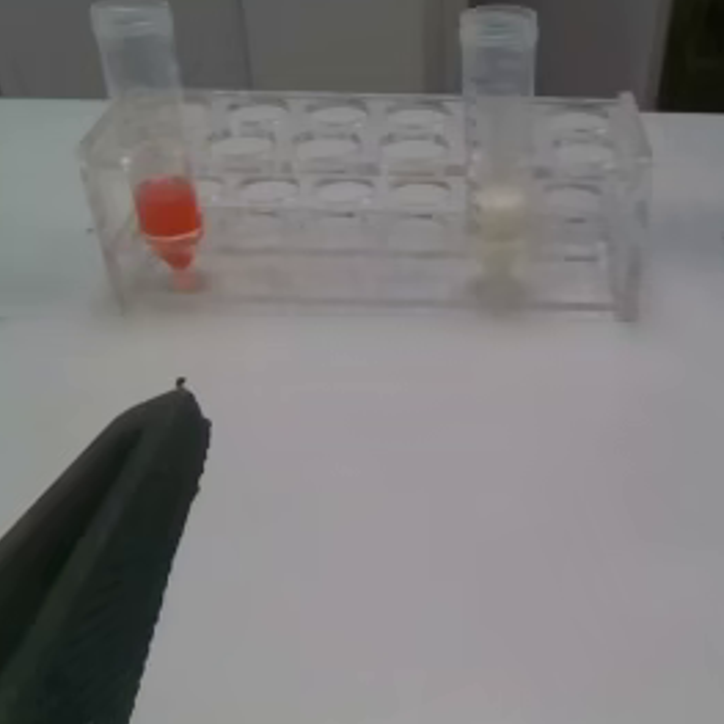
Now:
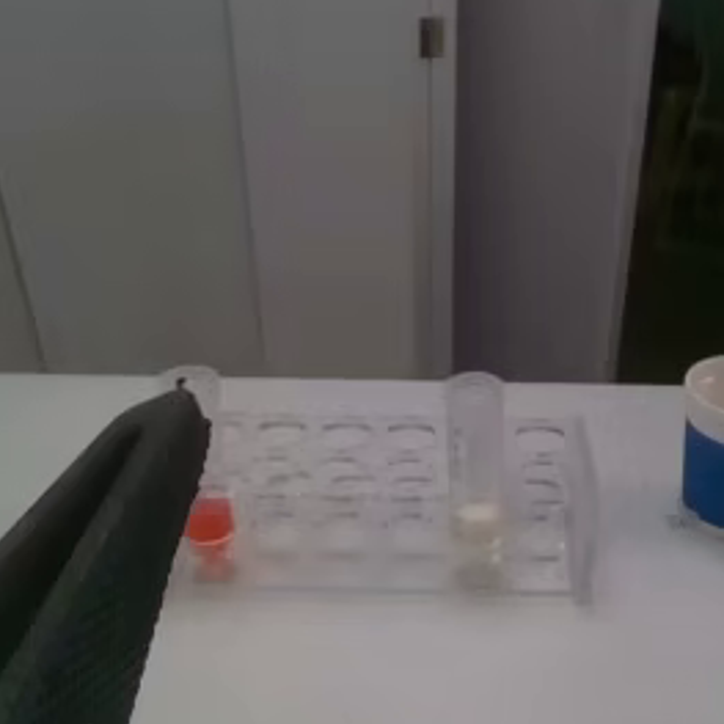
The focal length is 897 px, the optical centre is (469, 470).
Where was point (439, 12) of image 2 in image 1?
out of view
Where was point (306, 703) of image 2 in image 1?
[290, 421]
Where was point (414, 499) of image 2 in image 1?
[421, 185]
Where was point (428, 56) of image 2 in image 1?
out of view
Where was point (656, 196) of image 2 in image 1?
[689, 6]
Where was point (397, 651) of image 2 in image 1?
[401, 368]
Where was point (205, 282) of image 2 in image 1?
[192, 69]
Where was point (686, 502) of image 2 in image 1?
out of view
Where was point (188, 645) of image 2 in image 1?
[148, 362]
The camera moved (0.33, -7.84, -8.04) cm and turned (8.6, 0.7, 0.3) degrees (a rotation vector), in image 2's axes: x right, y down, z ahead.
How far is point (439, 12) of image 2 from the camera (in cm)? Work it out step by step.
Match in image 1: out of view, so can't triangulate
Depth ≈ 101.6 cm
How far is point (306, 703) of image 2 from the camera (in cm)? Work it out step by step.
Match in image 1: (290, 421)
Lens distortion: small
Corrected for the turn = (290, 421) rotated by (-8.6, -0.7, -0.3) degrees = (278, 557)
Shift in y = 557 - 703 = -146 px
Pixels from centre = 557 - 470 = 87 px
Depth = (focal length * move down - pixels from centre * move ahead) / shift = (897 * (-7.84) - 87 * (-8.04)) / (-146) = (-7032.48 - (-699.48)) / (-146) = -6333 / (-146) = 43.4 cm
